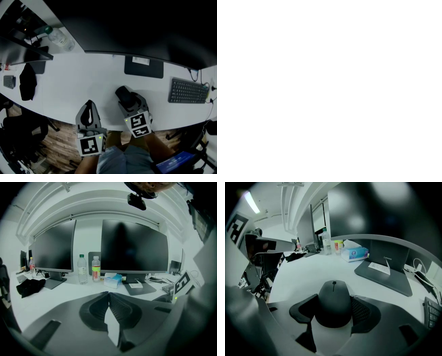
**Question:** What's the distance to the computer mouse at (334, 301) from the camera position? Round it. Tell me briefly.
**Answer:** Around 8 cm.

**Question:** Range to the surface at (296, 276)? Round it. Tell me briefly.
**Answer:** It's 20 cm away.

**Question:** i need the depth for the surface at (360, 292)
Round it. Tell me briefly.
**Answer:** Roughly 11 cm from the viewpoint.

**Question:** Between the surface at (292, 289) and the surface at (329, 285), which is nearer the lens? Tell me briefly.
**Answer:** The surface at (329, 285) is nearer the lens.

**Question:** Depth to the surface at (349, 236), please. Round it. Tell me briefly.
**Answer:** Close to 18 cm.

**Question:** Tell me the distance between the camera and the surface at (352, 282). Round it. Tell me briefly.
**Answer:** I'd estimate 14 cm.

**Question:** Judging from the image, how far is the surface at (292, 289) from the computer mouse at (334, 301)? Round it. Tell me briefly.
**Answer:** Looks like 15 cm.

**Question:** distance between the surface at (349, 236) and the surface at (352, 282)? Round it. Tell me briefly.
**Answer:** Straight line: 17 cm.

